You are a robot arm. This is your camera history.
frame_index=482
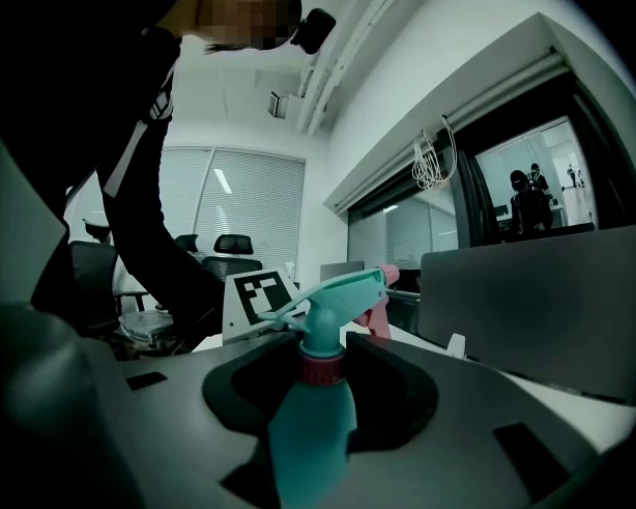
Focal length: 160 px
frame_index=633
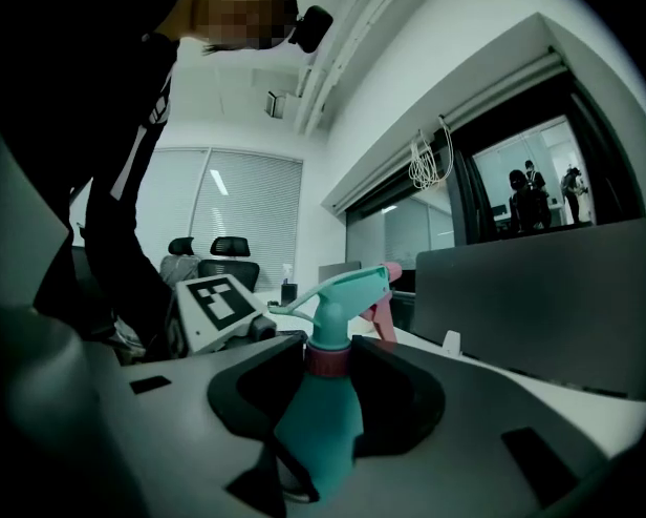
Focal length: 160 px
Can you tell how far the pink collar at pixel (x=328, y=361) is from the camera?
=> The camera is 0.09 meters from the pink collar at pixel (x=328, y=361).
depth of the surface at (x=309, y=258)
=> It's 1.76 meters away.
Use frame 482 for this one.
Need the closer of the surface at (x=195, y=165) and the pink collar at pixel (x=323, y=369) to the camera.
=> I'd say the pink collar at pixel (x=323, y=369).
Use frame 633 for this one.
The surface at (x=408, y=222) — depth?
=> That's 1.20 meters.
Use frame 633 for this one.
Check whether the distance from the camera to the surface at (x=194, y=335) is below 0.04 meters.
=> No
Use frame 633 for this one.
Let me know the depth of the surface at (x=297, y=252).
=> I'd say 1.72 meters.
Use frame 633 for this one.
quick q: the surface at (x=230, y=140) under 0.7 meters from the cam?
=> No
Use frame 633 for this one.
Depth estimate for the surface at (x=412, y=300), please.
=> It's roughly 1.16 meters from the lens.
